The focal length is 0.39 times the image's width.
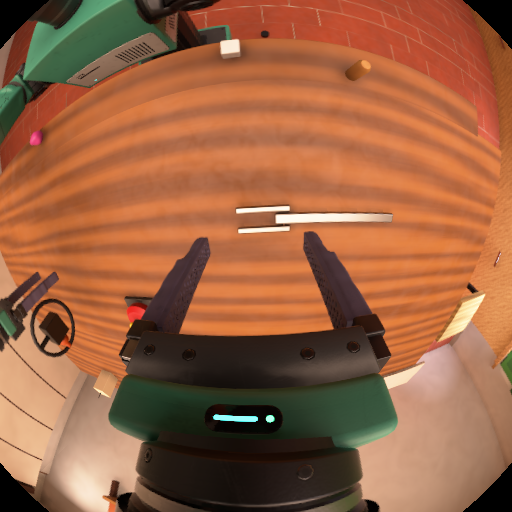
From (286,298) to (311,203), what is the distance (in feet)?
0.532

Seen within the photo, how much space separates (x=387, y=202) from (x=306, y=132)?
154 millimetres

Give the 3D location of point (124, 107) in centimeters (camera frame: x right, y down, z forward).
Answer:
(-18.1, -20.5, 17.5)

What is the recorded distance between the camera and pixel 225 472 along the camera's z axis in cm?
1.8

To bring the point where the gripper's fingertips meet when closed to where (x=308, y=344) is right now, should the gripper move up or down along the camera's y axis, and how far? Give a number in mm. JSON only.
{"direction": "down", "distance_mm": 39}

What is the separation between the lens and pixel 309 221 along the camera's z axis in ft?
0.823

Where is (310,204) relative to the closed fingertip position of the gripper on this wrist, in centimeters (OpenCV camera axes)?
(7.2, -5.6, 8.0)

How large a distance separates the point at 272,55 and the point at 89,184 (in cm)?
32.5

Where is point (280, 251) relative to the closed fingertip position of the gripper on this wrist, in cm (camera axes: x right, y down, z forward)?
(3.5, 0.5, 11.4)

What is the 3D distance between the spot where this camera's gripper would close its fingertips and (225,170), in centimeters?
11.8

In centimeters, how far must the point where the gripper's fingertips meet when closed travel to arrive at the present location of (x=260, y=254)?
11.8

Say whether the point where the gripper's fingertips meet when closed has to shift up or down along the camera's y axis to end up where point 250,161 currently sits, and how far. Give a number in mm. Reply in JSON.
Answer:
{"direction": "up", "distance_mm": 104}

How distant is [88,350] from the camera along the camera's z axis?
1.619 ft

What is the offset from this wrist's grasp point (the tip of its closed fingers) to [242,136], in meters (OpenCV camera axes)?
(-0.016, -0.132, 0.039)

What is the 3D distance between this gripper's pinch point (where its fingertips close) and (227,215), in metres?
0.106

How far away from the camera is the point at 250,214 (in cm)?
25.6

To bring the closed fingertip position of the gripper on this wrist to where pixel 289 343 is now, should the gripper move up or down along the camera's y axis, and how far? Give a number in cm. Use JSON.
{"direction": "down", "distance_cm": 3.9}

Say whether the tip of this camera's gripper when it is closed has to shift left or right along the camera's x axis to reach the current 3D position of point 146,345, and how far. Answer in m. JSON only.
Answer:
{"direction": "left", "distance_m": 0.038}

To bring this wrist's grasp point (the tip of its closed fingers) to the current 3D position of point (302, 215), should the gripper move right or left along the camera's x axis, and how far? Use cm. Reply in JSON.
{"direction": "right", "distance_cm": 6.0}

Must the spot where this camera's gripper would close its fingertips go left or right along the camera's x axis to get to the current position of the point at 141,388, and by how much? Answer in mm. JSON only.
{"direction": "left", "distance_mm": 33}
